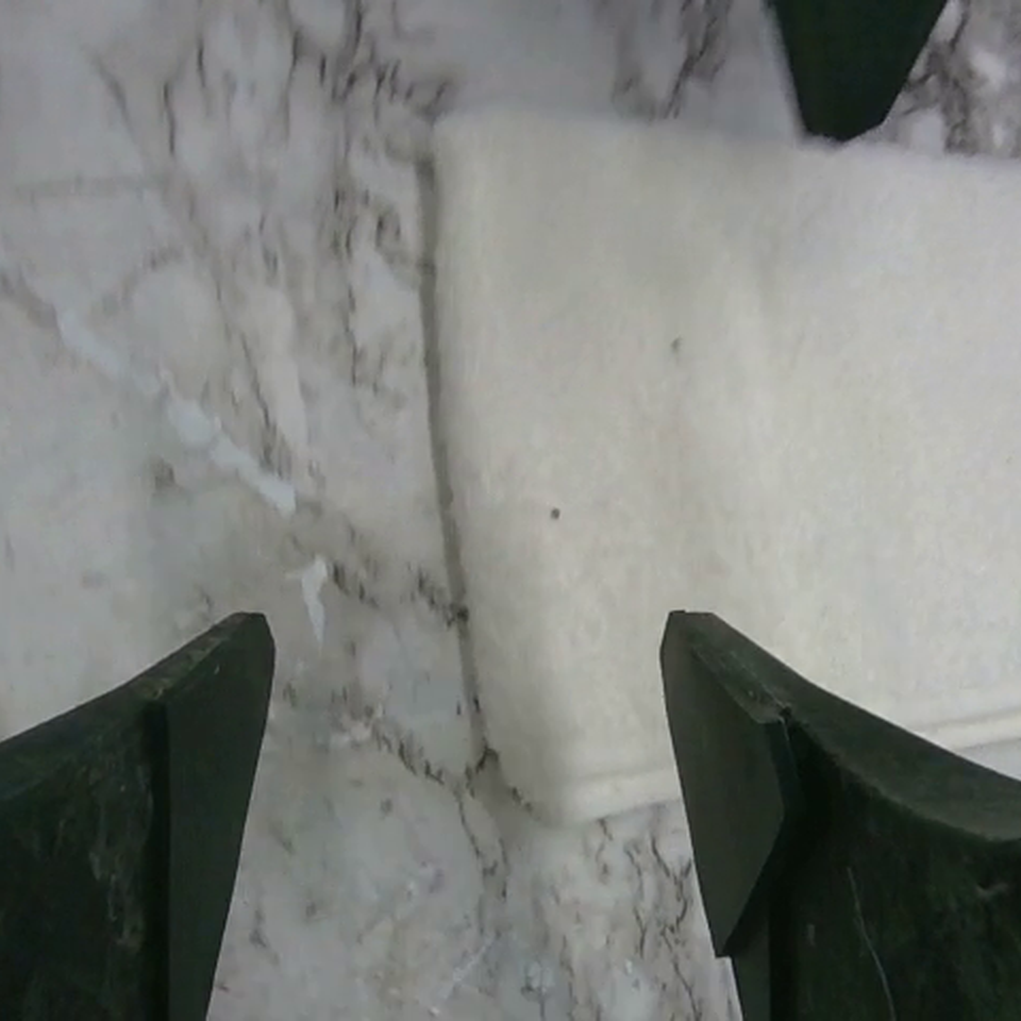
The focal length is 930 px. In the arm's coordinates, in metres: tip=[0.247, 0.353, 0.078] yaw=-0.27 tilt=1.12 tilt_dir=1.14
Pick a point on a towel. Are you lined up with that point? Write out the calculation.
Towel: pixel (926, 409)
Where the gripper would land if lowered straight down: (399, 654)
Gap right in the image ≈ 0.147 m
Gap up in the image ≈ 0.069 m
Image right, in the arm's axes = (cos(yaw), sin(yaw)) = (cos(-0.27), sin(-0.27)) = (0.964, -0.267)
Image up, in the arm's axes = (-sin(yaw), cos(yaw)) = (0.267, 0.964)
Move = gap right × image right + gap up × image up = 0.147 × (0.964, -0.267) + 0.069 × (0.267, 0.964) = (0.160, 0.027) m
Goal = tip + move = (0.247, 0.353) + (0.160, 0.027) = (0.407, 0.380) m
Distance to move = √(0.160² + 0.027²) = 0.162 m
Lined up (within 0.02 m)? 0.162 ≥ 0.02, so no
